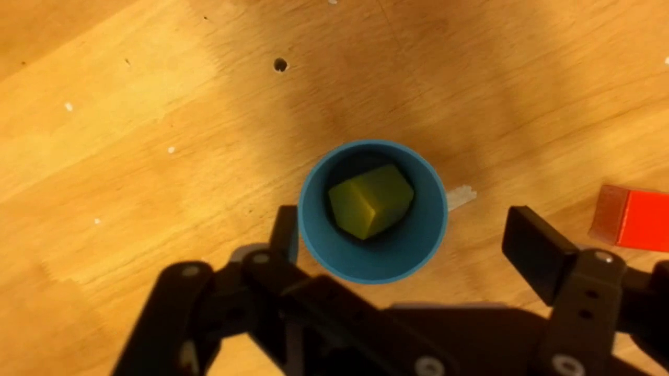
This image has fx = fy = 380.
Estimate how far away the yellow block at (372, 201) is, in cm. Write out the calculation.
Physical size ≈ 4.0 cm
Endpoints: (361, 174), (384, 230)
Size in pixels = √((384 − 361)² + (230 − 174)²) = 61 px
Distance from the camera = focal length × physical size / size in pixels = 380 × 4.0 / 61 = 24.9 cm
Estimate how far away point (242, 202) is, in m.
0.30
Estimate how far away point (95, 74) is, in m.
0.29
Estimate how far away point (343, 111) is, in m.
0.28
